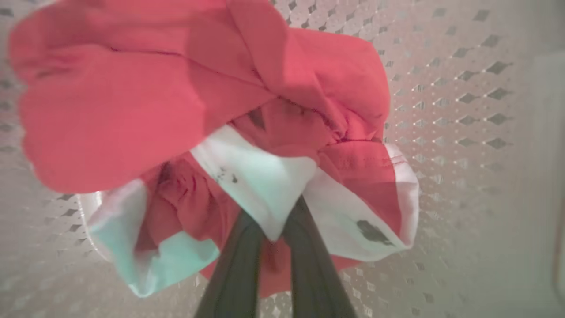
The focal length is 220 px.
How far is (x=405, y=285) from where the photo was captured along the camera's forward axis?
0.25m

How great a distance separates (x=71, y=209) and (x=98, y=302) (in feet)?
0.24

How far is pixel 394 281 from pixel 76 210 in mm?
321

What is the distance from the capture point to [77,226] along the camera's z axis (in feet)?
0.55

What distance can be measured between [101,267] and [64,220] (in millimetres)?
51

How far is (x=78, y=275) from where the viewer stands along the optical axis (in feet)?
0.53

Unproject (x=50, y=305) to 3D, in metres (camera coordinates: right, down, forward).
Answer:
(-0.154, 0.103, 0.133)

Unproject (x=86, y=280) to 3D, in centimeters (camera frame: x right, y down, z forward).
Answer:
(-15.2, 10.0, 16.2)

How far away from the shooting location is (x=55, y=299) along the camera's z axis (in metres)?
0.14

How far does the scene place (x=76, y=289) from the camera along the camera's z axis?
153mm

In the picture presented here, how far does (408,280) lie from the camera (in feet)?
0.81

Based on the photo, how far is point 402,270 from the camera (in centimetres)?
24.6

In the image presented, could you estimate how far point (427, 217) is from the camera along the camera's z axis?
0.24 m

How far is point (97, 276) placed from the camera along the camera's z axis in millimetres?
169

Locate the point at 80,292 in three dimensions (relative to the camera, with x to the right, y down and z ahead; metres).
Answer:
(-0.149, 0.105, 0.153)
